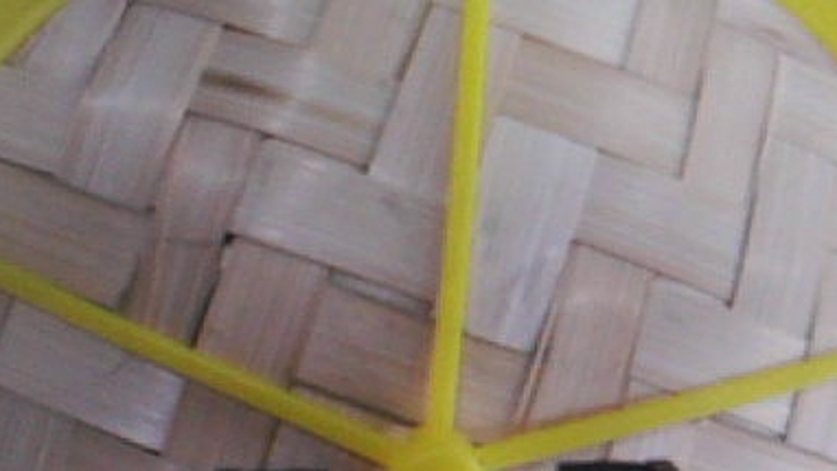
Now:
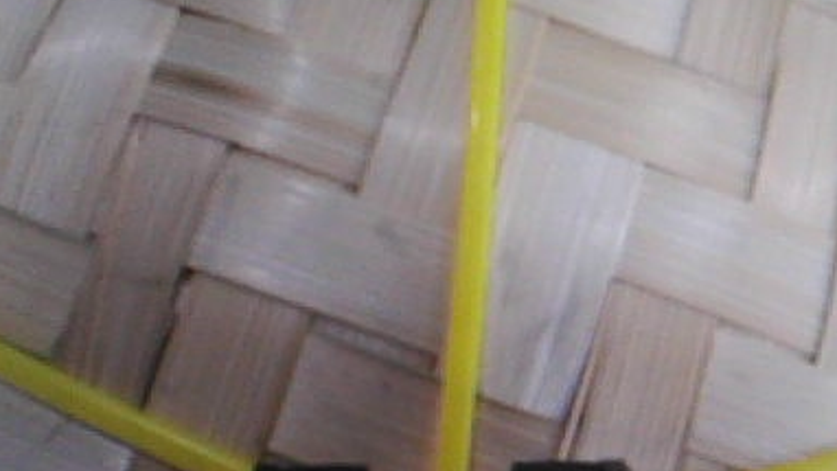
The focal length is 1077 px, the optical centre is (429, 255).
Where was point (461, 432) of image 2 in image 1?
moved
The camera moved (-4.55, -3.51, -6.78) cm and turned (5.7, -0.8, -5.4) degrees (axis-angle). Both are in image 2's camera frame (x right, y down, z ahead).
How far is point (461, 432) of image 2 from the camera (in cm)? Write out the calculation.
Same point in image 1: it moved, so can't triangulate
Depth ≈ 13.4 cm
